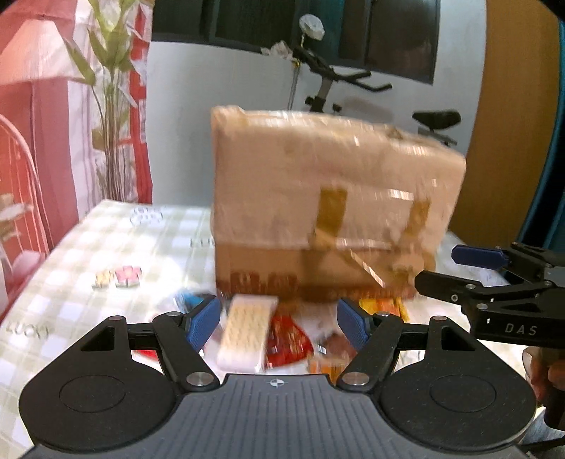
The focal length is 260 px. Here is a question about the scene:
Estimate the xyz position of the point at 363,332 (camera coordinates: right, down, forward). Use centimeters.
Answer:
(3.5, 3.8, 10.0)

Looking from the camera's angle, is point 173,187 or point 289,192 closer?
point 289,192

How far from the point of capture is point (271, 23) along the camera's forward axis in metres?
1.336

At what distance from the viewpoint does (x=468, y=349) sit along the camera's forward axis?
6.5 centimetres

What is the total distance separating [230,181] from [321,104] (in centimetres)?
126.0

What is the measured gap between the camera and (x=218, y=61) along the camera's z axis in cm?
110.6

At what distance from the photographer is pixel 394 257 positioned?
30.3 cm

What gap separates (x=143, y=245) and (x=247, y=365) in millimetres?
284

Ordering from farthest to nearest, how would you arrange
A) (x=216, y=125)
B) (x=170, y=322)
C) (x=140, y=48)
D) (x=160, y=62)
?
(x=160, y=62), (x=140, y=48), (x=216, y=125), (x=170, y=322)

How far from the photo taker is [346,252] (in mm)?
292

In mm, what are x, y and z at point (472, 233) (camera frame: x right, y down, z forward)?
(670, -16, 729)

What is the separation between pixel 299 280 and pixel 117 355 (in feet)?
0.859

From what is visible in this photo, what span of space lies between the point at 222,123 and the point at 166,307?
0.225 m

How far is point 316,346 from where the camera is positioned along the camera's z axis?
0.279 meters

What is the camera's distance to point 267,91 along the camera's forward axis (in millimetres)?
1443

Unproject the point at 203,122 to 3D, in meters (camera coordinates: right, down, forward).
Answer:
(-0.371, -0.584, 1.210)

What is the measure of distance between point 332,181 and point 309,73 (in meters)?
1.640

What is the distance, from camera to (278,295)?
32.2 cm

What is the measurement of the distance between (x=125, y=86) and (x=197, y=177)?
0.785 meters

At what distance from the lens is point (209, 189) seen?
1.423m

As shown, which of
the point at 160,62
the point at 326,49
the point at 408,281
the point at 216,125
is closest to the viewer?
the point at 216,125

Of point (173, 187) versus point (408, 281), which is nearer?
point (408, 281)
